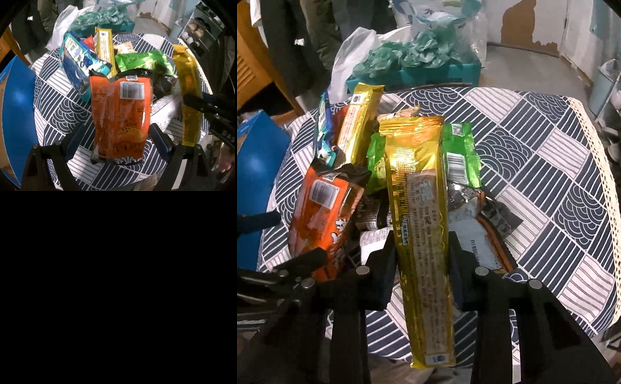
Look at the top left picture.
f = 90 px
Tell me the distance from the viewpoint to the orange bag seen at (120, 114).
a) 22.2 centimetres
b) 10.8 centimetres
b
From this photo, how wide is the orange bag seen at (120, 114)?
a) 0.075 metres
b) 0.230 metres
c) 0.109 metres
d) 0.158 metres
a
